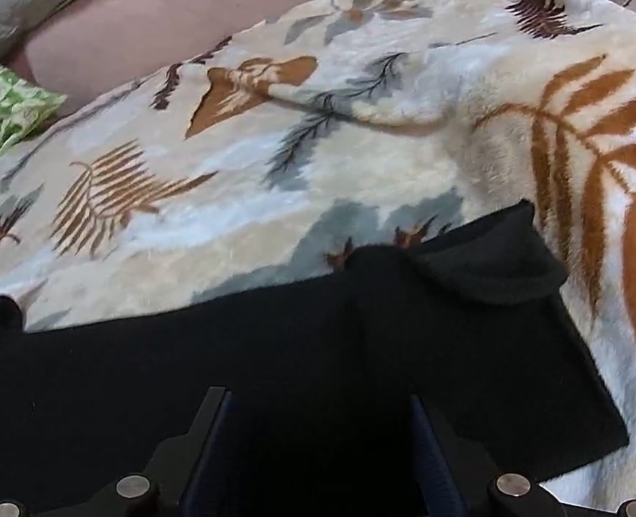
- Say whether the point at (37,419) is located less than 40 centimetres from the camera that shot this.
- yes
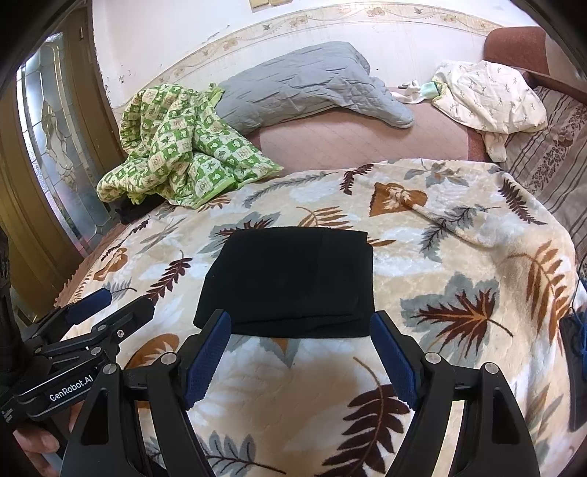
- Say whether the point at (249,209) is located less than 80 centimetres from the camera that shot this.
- yes
